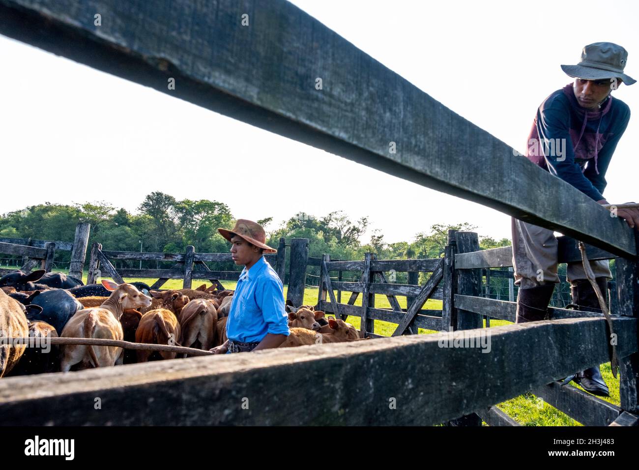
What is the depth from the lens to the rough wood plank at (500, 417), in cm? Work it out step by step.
Opposite edges: (479, 413), (521, 424)
Actual size across the view ≈ 35.0 cm
Size in pixels = √((521 − 479)² + (424 − 413)²) = 43 px
Focal length ≈ 380 px
Depth = focal length × actual size / size in pixels = 380 × 35.0 / 43 = 309.3 cm
